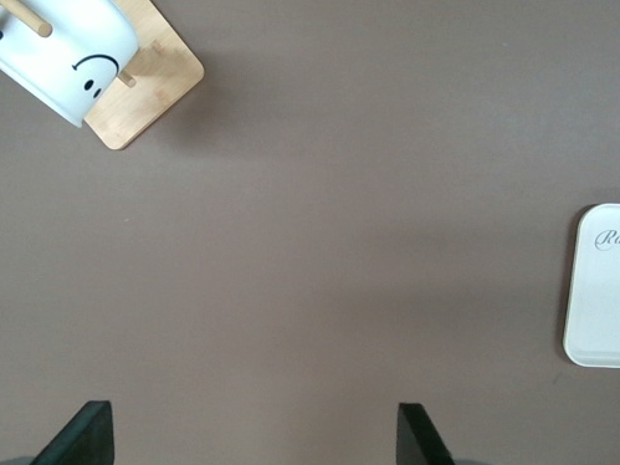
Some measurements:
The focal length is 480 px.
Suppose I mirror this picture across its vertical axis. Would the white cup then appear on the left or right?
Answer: right
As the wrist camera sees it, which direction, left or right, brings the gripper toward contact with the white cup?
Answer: left
